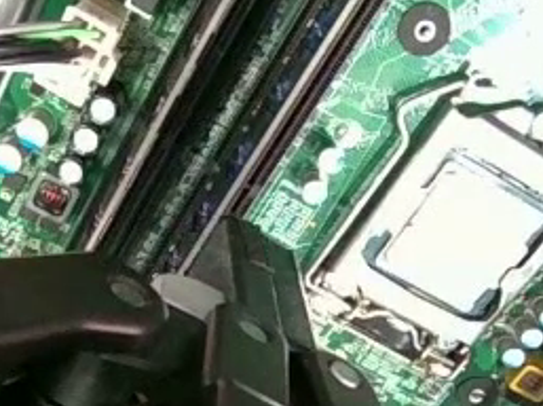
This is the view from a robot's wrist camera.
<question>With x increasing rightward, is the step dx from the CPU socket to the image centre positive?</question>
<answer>no</answer>
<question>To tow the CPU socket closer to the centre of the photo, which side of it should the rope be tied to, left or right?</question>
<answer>left</answer>
